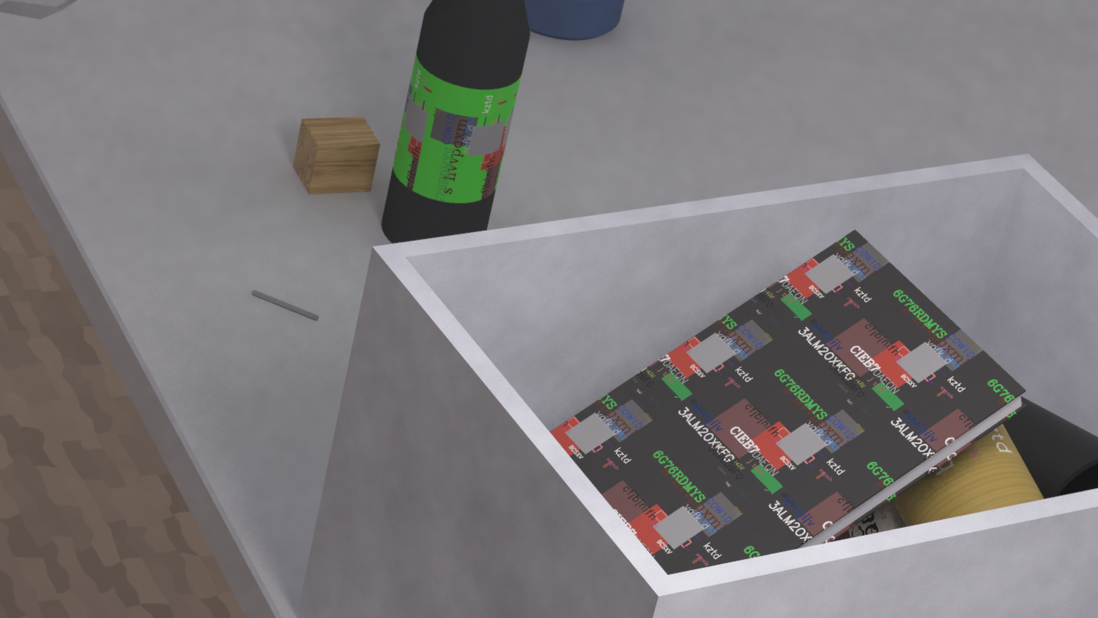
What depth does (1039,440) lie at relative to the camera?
69.12 inches

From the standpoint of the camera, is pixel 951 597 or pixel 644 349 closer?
pixel 951 597

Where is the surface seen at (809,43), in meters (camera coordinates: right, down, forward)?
(0.169, -0.172, 2.405)

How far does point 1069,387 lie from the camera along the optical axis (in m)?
1.867

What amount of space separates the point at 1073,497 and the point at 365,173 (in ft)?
2.052

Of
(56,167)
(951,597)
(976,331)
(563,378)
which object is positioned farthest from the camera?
(56,167)

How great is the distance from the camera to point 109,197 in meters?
2.093

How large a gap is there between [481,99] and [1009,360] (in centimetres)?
33.9

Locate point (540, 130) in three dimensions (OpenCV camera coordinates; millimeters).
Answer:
(-5, -108, 2247)

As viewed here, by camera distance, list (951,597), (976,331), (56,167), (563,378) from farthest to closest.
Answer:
(56,167) > (976,331) > (563,378) > (951,597)

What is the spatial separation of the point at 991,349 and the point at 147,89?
0.563m

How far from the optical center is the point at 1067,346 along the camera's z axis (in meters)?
1.864

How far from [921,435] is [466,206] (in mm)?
501

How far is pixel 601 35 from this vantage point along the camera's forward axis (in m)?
2.360

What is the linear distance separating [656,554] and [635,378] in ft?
0.324

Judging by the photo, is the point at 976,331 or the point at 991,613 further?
the point at 976,331

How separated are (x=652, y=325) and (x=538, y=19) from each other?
1.856 ft

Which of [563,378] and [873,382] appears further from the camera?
[563,378]

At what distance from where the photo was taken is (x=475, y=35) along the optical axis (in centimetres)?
202.7

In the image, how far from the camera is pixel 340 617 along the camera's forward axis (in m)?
1.776

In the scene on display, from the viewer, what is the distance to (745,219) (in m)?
1.795

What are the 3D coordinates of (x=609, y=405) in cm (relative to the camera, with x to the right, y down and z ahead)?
(2.8, 4.4, 168.8)

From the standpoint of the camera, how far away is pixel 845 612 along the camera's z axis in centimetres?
159.2
